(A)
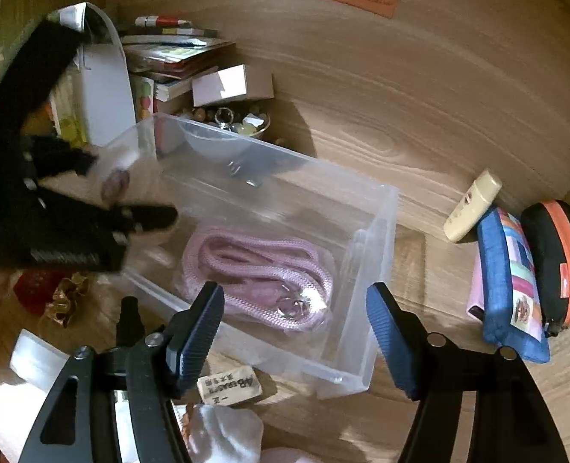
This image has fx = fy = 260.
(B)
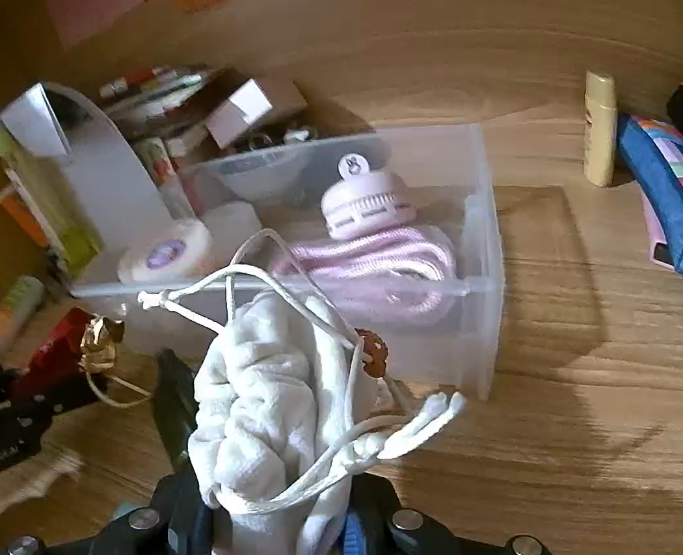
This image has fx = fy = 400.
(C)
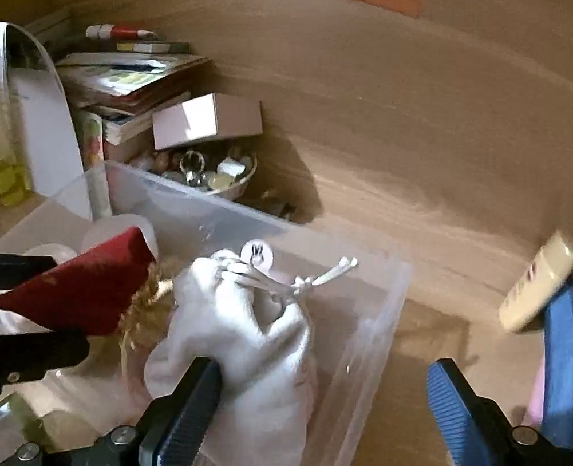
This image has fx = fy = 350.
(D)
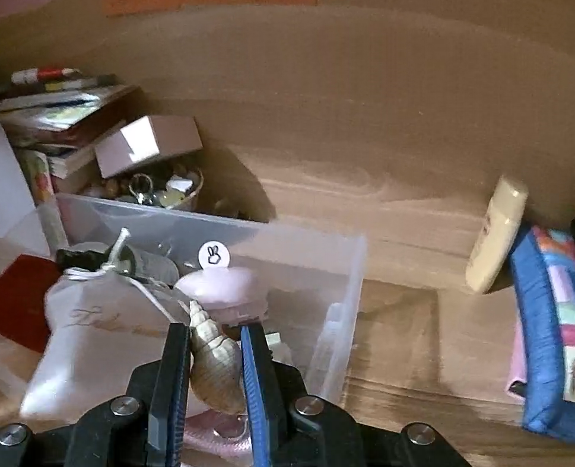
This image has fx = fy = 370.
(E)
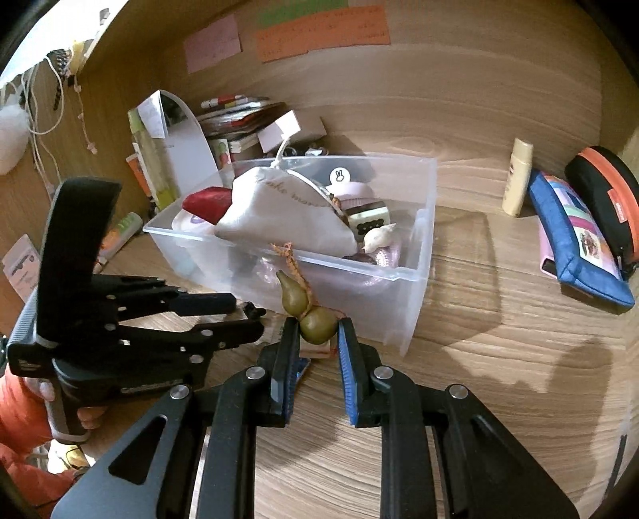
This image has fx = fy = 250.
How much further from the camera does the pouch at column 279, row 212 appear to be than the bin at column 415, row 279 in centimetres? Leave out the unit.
4.9
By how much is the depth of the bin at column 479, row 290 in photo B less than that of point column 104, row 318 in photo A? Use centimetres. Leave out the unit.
2.7
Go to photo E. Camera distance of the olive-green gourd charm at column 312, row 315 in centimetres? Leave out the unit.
11.2
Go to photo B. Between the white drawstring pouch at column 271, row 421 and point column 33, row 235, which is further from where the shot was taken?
point column 33, row 235
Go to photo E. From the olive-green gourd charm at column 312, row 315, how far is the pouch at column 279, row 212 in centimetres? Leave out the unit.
7.2
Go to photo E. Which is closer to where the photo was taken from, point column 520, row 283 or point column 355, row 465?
point column 355, row 465
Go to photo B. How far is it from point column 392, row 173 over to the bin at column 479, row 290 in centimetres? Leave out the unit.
14.2
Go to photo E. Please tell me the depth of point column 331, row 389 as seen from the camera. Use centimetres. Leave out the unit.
14.6
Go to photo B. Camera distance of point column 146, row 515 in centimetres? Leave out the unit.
6.6
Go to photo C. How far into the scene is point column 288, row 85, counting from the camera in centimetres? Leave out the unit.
29.5
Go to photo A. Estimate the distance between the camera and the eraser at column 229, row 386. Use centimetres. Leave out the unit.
15.0
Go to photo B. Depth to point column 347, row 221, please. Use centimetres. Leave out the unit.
25.6
